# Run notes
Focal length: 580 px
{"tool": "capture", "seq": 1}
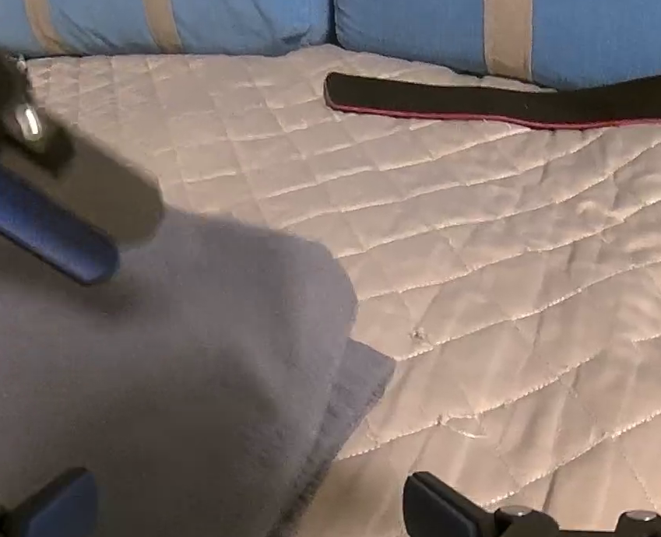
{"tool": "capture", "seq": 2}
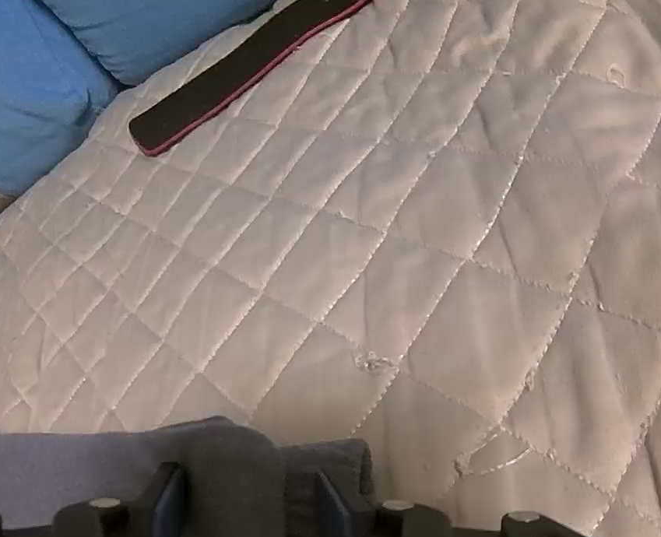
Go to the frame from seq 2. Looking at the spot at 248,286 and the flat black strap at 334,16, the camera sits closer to the spot at 248,286.
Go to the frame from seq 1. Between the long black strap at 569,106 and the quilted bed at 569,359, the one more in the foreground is the quilted bed.
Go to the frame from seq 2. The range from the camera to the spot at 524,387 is 166 mm.
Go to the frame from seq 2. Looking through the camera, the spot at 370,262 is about 231 mm away.
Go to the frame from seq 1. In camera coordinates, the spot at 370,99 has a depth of 482 mm.
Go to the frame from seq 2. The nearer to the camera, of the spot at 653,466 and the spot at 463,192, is the spot at 653,466.
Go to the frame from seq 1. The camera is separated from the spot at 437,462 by 233 mm.
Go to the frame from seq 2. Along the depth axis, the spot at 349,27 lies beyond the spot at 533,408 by 176 mm.
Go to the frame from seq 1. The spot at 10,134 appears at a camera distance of 136 mm.
